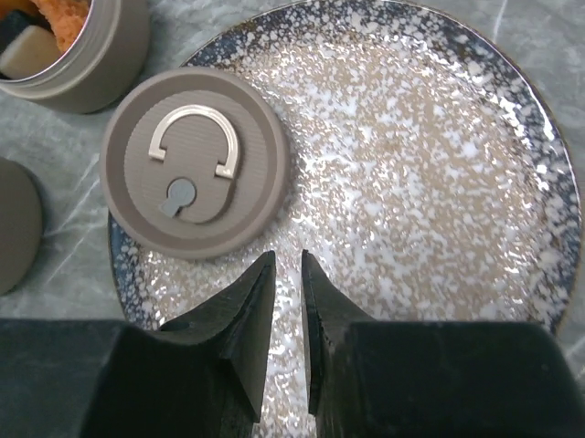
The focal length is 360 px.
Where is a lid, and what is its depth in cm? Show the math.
Location: (196, 159)
Endpoints: (195, 67), (195, 258)
Size in pixels = 258 − 67 = 191 px
True size ≈ 11.3 cm
Depth = focal length × true size / size in pixels = 360 × 11.3 / 191 = 21.3 cm
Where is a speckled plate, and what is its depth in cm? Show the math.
Location: (433, 200)
Endpoints: (119, 293), (549, 113)
Size in pixels = √((549 − 119)² + (293 − 113)²) = 466 px
True size ≈ 27.2 cm
Depth = focal length × true size / size in pixels = 360 × 27.2 / 466 = 21.0 cm
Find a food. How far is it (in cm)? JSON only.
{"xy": [66, 15], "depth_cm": 22.5}
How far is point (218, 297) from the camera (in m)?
0.10
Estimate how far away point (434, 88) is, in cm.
21.0
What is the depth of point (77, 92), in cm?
23.4
